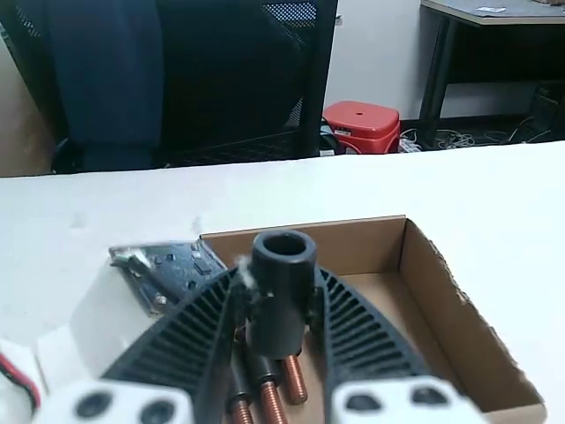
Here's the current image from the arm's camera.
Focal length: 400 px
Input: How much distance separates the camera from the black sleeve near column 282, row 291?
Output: 11.7 cm
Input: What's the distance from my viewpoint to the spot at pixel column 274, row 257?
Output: 11.4 cm
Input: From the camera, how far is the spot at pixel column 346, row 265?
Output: 32.9 cm
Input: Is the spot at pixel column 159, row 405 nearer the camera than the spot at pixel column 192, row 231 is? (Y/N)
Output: Y
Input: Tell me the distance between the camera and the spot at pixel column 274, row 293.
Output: 11.7 cm
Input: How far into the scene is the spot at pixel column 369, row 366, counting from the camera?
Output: 8.7 cm
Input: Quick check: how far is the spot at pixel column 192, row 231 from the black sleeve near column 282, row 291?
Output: 28.1 cm
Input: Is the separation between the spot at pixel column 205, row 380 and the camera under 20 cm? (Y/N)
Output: Y
